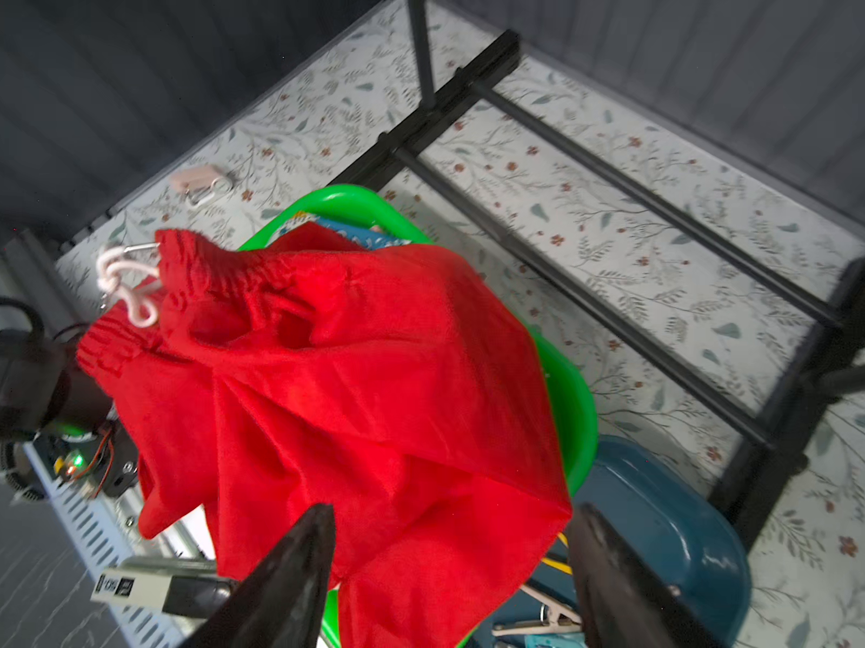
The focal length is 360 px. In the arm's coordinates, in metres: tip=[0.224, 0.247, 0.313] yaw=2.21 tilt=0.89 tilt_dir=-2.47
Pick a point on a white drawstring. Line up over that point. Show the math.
White drawstring: pixel (112, 264)
Spot straight below the gripper: (467, 505)
Error right in the image ~ -0.199 m
Error up in the image ~ 0.117 m
Image right, in the arm's axes = (cos(yaw), sin(yaw)) = (cos(2.21), sin(2.21)) = (-0.597, 0.803)
Image up, in the arm's axes = (-sin(yaw), cos(yaw)) = (-0.803, -0.597)
Move = error right * image right + error up * image up = -0.199 * (-0.597, 0.803) + 0.117 * (-0.803, -0.597) = (0.025, -0.230) m
New position = tip + move = (0.224, 0.247) + (0.025, -0.230) = (0.249, 0.017) m
Length of the move = sqrt(0.025**2 + (-0.230)**2) = 0.231 m
Lined up to begin with (within 0.02 m)? 0.231 >= 0.02, so no
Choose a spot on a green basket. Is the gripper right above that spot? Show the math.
Green basket: pixel (347, 203)
Spot straight below the gripper: (467, 505)
Error right in the image ~ -0.129 m
Error up in the image ~ 0.275 m
Image right, in the arm's axes = (cos(yaw), sin(yaw)) = (cos(2.21), sin(2.21)) = (-0.597, 0.803)
Image up, in the arm's axes = (-sin(yaw), cos(yaw)) = (-0.803, -0.597)
Move = error right * image right + error up * image up = -0.129 * (-0.597, 0.803) + 0.275 * (-0.803, -0.597) = (-0.144, -0.268) m
New position = tip + move = (0.224, 0.247) + (-0.144, -0.268) = (0.080, -0.021) m
Length of the move = sqrt((-0.144)**2 + (-0.268)**2) = 0.304 m
Lined up (within 0.02 m)? 0.304 >= 0.02, so no
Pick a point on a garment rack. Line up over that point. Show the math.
Garment rack: pixel (819, 376)
Spot straight below the gripper: (467, 505)
Error right in the image ~ 0.345 m
Error up in the image ~ 0.106 m
Image right, in the arm's axes = (cos(yaw), sin(yaw)) = (cos(2.21), sin(2.21)) = (-0.597, 0.803)
Image up, in the arm's axes = (-sin(yaw), cos(yaw)) = (-0.803, -0.597)
Move = error right * image right + error up * image up = 0.345 * (-0.597, 0.803) + 0.106 * (-0.803, -0.597) = (-0.291, 0.214) m
New position = tip + move = (0.224, 0.247) + (-0.291, 0.214) = (-0.067, 0.461) m
Length of the move = sqrt((-0.291)**2 + 0.214**2) = 0.361 m
Lined up to begin with (within 0.02 m)? 0.361 >= 0.02, so no
